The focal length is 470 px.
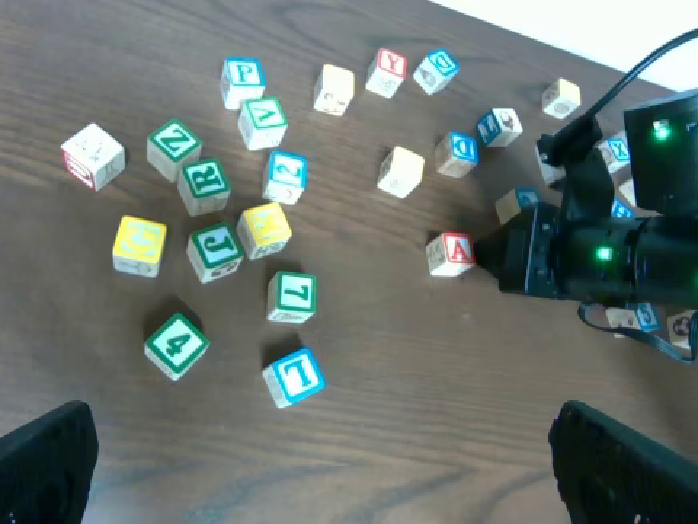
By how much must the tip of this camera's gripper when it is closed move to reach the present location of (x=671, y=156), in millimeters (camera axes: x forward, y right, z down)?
(165, 178, -90)

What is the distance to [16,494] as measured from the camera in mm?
69

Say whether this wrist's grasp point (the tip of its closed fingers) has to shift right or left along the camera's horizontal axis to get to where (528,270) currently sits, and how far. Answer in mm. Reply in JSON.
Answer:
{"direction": "right", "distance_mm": 132}

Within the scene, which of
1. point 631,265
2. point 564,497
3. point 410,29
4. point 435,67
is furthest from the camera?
point 410,29

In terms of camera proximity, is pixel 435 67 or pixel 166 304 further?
pixel 435 67

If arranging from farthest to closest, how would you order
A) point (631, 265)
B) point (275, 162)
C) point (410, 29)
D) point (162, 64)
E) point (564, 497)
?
point (410, 29) > point (162, 64) > point (275, 162) > point (631, 265) > point (564, 497)

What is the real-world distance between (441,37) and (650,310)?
14.85 inches

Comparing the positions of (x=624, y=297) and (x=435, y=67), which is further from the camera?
(x=435, y=67)

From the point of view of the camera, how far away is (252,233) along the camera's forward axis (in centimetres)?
34.9

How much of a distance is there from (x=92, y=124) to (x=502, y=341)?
385 millimetres

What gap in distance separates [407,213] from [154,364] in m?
0.260

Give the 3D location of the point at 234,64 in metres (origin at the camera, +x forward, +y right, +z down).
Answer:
(0.399, -0.098, -0.169)

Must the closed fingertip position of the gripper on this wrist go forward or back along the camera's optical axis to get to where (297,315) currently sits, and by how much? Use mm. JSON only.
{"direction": "forward", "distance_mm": 253}

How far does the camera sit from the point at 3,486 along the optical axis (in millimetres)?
66

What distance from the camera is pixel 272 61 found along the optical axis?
0.457 m

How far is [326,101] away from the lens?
1.453 feet

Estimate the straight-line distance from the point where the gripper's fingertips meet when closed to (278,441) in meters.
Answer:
0.260

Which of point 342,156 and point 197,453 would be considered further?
point 342,156

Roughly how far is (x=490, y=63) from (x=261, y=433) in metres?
0.503

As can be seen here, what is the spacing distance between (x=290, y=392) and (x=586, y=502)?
249 mm

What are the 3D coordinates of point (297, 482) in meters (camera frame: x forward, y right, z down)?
(0.328, -0.036, 0.155)

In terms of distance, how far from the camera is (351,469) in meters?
0.346

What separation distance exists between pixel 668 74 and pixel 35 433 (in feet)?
2.846

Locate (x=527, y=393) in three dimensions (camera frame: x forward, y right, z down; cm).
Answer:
(43.0, 15.8, 11.8)

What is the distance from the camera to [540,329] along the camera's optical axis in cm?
46.2

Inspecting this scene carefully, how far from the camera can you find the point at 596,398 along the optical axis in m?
0.459

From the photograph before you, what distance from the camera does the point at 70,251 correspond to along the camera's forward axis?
1.061ft
